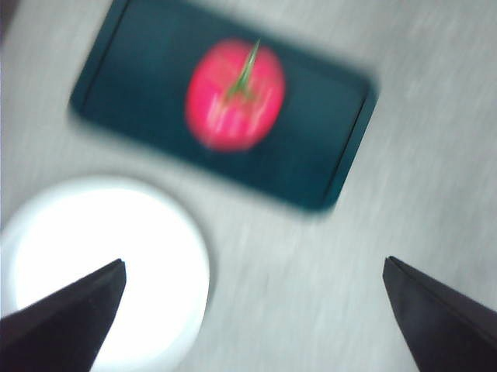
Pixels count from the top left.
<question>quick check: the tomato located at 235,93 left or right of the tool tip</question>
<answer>left</answer>
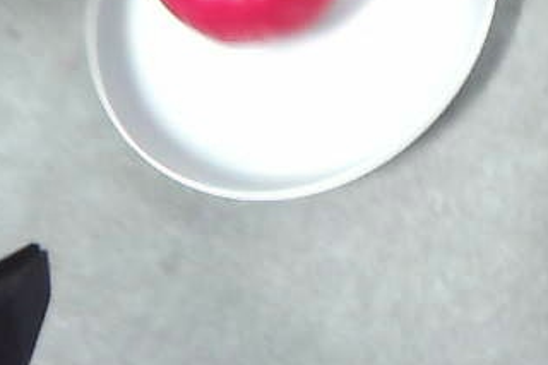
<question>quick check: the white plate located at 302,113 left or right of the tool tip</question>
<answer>left</answer>
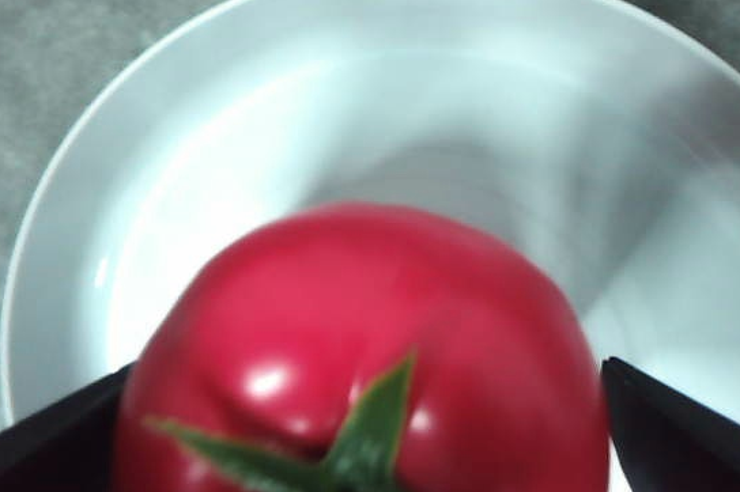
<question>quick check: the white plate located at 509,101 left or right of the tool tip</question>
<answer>right</answer>
